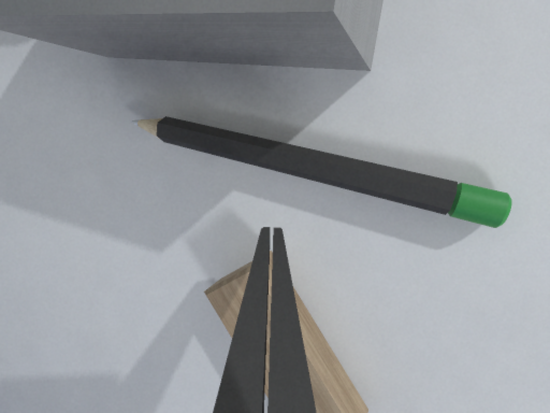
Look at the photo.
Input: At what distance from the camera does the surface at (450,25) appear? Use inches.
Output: 3.3 inches
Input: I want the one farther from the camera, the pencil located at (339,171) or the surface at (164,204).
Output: The surface at (164,204)
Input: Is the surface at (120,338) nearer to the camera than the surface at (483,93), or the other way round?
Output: The surface at (483,93)
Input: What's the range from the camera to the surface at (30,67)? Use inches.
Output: 5.9 inches
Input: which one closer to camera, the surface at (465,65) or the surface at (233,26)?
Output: The surface at (233,26)
